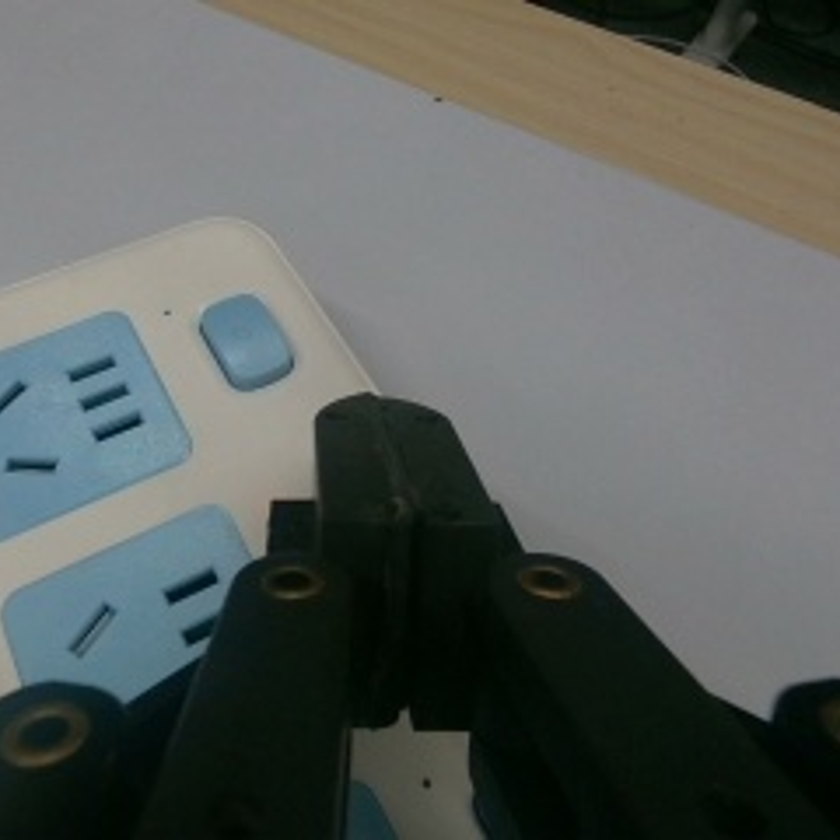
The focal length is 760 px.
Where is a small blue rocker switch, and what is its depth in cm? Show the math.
Pixel: (246, 337)
Edges: (213, 358), (279, 325)
Apparent size = √((279 - 213)² + (358 - 325)²) = 74 px
Actual size ≈ 1.2 cm
Distance = focal length · actual size / apparent size = 760 · 1.2 / 74 = 12.3 cm
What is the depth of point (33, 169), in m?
0.20
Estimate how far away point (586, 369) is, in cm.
16.4
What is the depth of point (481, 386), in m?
0.16
